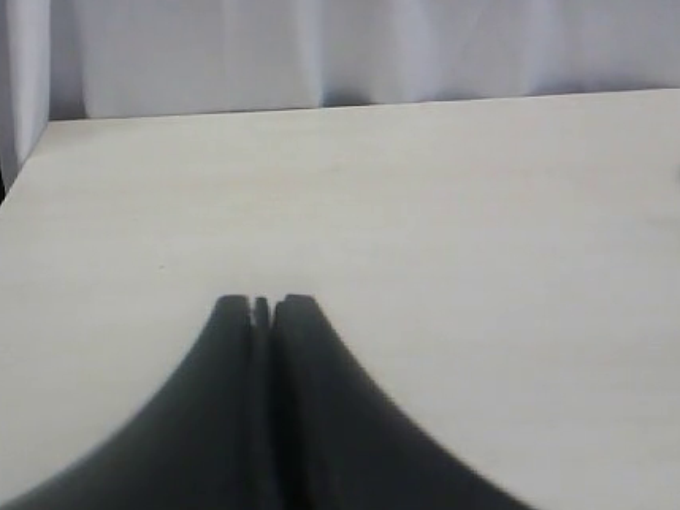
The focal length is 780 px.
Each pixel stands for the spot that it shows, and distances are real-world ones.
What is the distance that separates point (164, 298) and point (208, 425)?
1.273 ft

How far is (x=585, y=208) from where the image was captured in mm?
538

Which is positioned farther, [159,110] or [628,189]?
[159,110]

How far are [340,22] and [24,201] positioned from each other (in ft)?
0.95

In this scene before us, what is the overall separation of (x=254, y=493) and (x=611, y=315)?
0.41 m

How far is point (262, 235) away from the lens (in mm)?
511

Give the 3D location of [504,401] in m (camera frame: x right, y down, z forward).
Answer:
(0.078, 0.069, 0.392)

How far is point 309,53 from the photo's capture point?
2.107ft

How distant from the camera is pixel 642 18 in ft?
2.21

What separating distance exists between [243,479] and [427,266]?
418 mm

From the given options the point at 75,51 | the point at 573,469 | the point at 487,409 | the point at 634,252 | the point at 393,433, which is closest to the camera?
the point at 393,433

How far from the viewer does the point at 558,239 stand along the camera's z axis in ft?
1.67

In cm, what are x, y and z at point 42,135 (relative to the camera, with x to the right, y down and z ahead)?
(-25.0, -10.0, 63.3)

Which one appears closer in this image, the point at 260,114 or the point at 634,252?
the point at 634,252

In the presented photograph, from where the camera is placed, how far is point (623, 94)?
696mm

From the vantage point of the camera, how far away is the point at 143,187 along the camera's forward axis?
56.1 cm

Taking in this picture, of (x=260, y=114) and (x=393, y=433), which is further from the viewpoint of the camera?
(x=260, y=114)

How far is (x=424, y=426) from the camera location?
0.38 metres

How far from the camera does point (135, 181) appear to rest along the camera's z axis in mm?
570

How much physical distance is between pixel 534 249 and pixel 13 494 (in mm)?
323

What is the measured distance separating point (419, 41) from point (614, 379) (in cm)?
35.4

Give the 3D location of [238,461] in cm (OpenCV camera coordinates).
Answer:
(-0.9, 1.8, 7.2)

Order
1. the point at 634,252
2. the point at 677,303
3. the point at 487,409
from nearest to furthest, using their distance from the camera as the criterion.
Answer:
1. the point at 487,409
2. the point at 677,303
3. the point at 634,252
